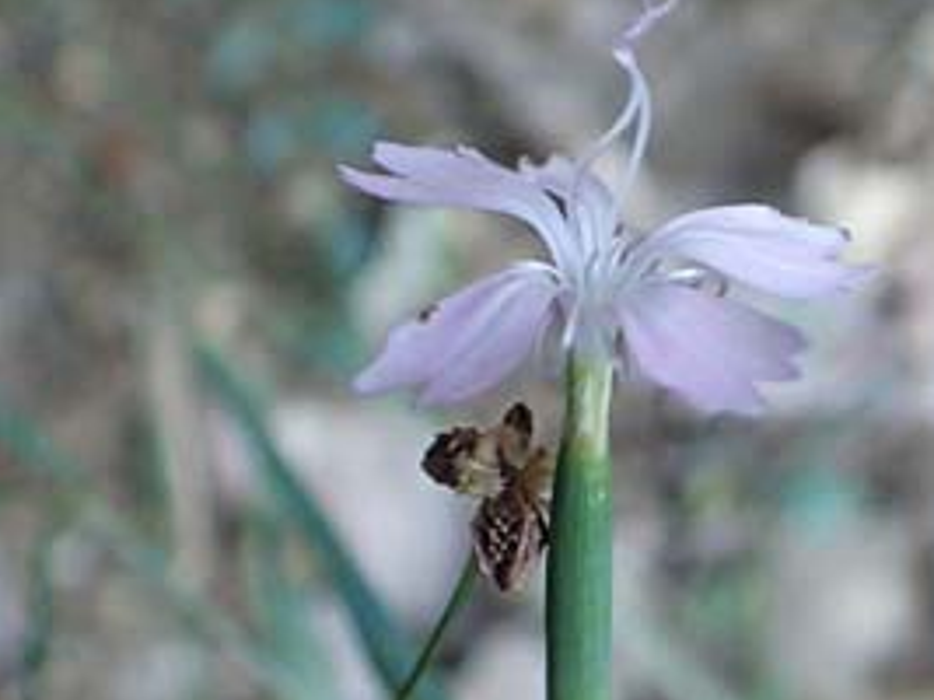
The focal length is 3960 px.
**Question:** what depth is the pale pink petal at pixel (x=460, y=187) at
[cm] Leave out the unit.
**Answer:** 17.4

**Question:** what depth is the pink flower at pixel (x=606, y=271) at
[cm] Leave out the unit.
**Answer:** 18.1

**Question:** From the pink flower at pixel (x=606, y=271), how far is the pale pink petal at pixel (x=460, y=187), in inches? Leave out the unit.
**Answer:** 0.4

